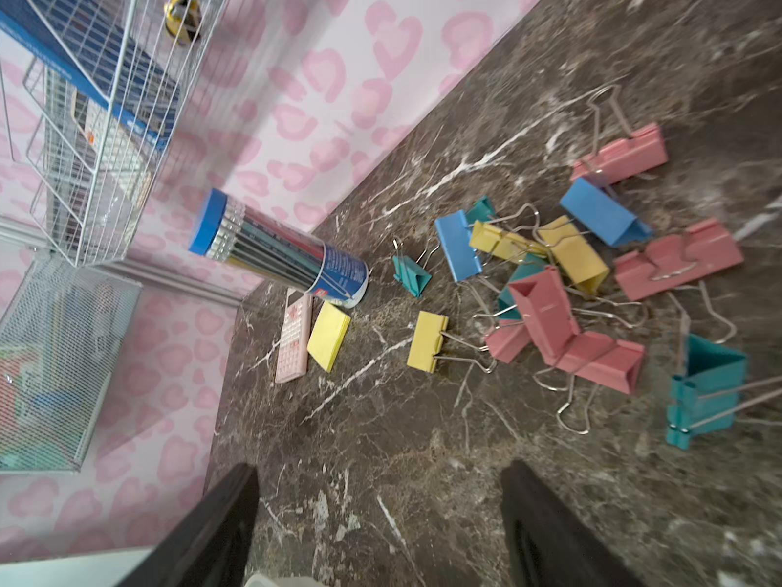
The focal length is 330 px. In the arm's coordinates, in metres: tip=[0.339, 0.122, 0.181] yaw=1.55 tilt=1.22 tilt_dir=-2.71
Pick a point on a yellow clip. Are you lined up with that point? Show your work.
Yellow clip: pixel (584, 265)
Going straight down, the gripper lands at: (603, 496)
Error right in the picture ≈ 0.037 m (as if seen from straight overhead; perspective puts the point's pixel left of the landing spot)
Error up in the picture ≈ 0.119 m
Picture right, in the arm's axes = (cos(yaw), sin(yaw)) = (cos(1.55), sin(1.55)) = (0.021, 1.000)
Picture up, in the arm's axes = (-sin(yaw), cos(yaw)) = (-1.000, 0.021)
Move = error right × picture right + error up × picture up = 0.037 × (0.021, 1.000) + 0.119 × (-1.000, 0.021) = (-0.118, 0.039) m
Target = tip + move = (0.339, 0.122) + (-0.118, 0.039) = (0.221, 0.161) m
Length of the move = √((-0.118)² + 0.039²) = 0.124 m
Lined up (within 0.02 m)? 0.124 ≥ 0.02, so no
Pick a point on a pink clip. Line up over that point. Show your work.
Pink clip: pixel (678, 259)
Going straight down, the gripper lands at: (603, 496)
Error right in the picture ≈ 0.078 m
Error up in the picture ≈ 0.103 m
Picture right, in the arm's axes = (cos(yaw), sin(yaw)) = (cos(1.55), sin(1.55)) = (0.021, 1.000)
Picture up, in the arm's axes = (-sin(yaw), cos(yaw)) = (-1.000, 0.021)
Move = error right × picture right + error up × picture up = 0.078 × (0.021, 1.000) + 0.103 × (-1.000, 0.021) = (-0.101, 0.080) m
Target = tip + move = (0.339, 0.122) + (-0.101, 0.080) = (0.238, 0.202) m
Length of the move = √((-0.101)² + 0.080²) = 0.129 m
Lined up to begin with (within 0.02 m)? 0.129 ≥ 0.02, so no
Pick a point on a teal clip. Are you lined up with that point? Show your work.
Teal clip: pixel (717, 365)
Going straight down, the gripper lands at: (603, 496)
Error right in the picture ≈ 0.073 m
Error up in the picture ≈ 0.045 m
Picture right, in the arm's axes = (cos(yaw), sin(yaw)) = (cos(1.55), sin(1.55)) = (0.021, 1.000)
Picture up, in the arm's axes = (-sin(yaw), cos(yaw)) = (-1.000, 0.021)
Move = error right × picture right + error up × picture up = 0.073 × (0.021, 1.000) + 0.045 × (-1.000, 0.021) = (-0.043, 0.074) m
Target = tip + move = (0.339, 0.122) + (-0.043, 0.074) = (0.296, 0.196) m
Length of the move = √((-0.043)² + 0.074²) = 0.086 m
Lined up (within 0.02 m)? 0.086 ≥ 0.02, so no
